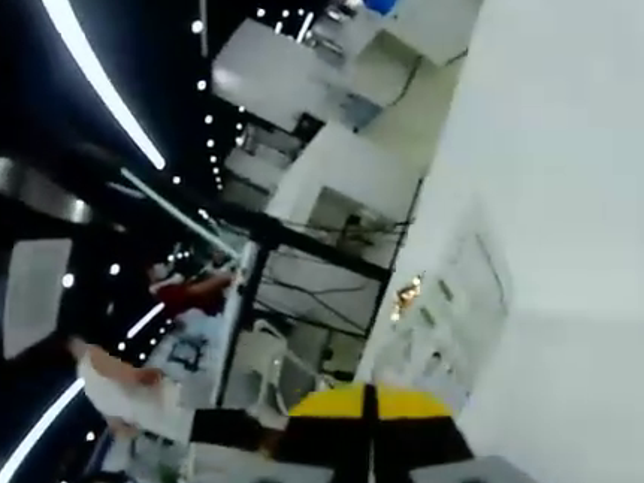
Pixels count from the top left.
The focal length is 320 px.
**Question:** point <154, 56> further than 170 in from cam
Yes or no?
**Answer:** No.

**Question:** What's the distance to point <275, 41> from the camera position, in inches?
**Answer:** 158.5 in, roughly.

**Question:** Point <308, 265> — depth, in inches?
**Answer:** I'd say 65.7 in.

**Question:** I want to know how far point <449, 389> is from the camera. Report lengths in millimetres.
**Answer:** Close to 242 mm.

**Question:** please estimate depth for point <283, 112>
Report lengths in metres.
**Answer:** I'd estimate 4.431 m.

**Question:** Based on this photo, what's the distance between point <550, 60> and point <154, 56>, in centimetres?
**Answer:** My estimate is 381.0 cm.

